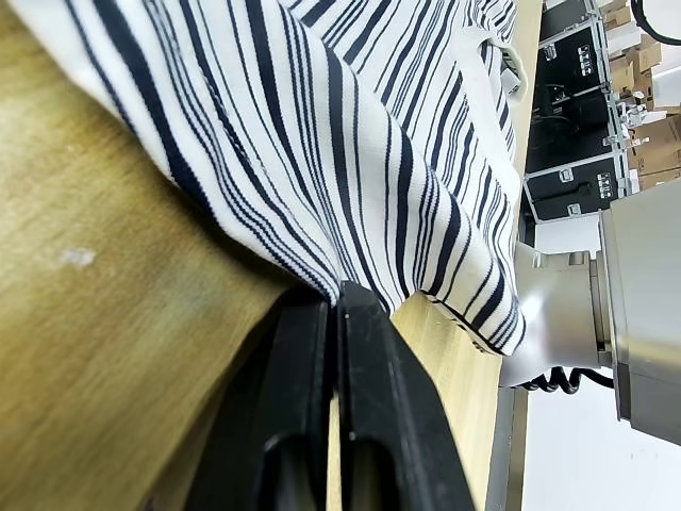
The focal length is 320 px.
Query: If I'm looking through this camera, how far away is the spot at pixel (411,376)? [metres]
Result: I'd estimate 0.061 metres.
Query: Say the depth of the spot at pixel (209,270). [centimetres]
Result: About 6.7 centimetres.
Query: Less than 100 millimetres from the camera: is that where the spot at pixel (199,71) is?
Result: yes
